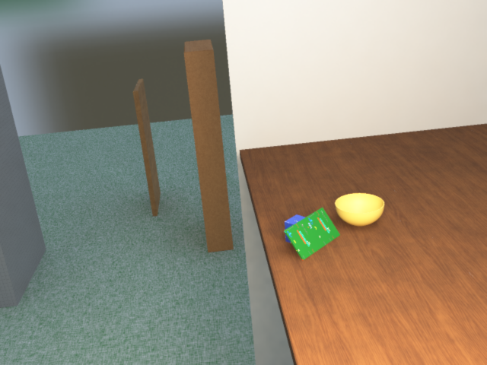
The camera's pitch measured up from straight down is 68 degrees.
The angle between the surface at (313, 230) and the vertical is 40 degrees.
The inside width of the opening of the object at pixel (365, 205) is 4.1 in.
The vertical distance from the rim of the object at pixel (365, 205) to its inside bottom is 1.7 in.
